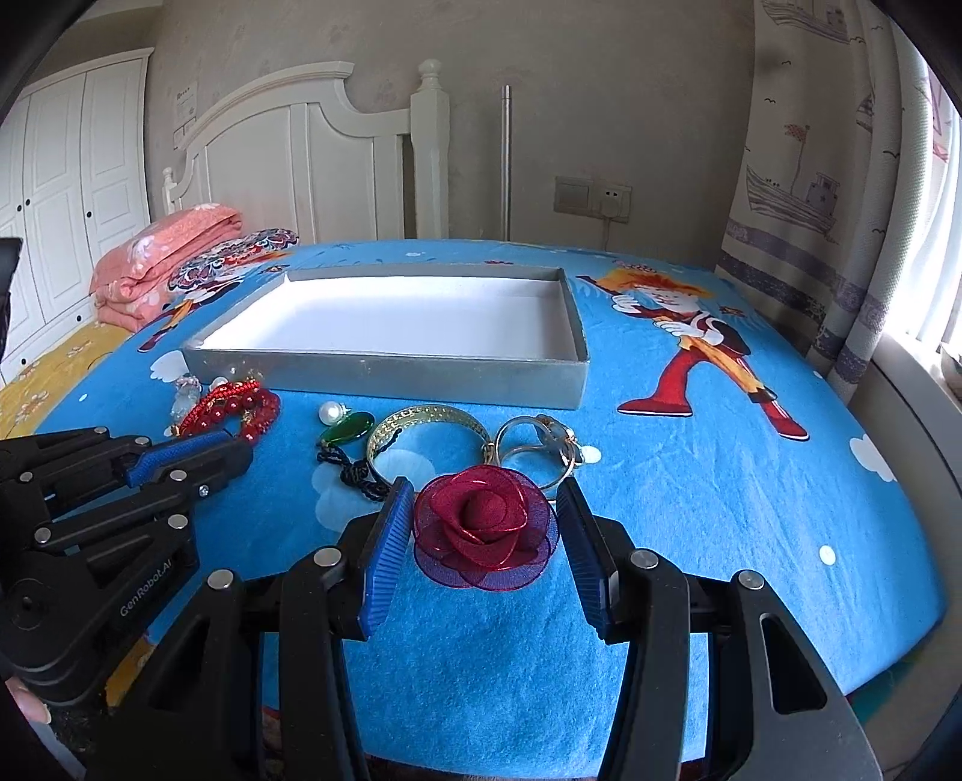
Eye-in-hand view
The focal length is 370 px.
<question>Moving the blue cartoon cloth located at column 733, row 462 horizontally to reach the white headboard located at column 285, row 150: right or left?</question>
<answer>left</answer>
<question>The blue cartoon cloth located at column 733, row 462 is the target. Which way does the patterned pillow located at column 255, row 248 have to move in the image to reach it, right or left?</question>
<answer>right</answer>
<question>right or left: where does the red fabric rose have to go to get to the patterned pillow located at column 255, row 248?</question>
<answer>left</answer>
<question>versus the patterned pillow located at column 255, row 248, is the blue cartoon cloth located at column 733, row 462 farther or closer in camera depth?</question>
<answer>closer</answer>
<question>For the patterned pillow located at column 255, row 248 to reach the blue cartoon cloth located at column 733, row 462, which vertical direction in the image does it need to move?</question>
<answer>down</answer>
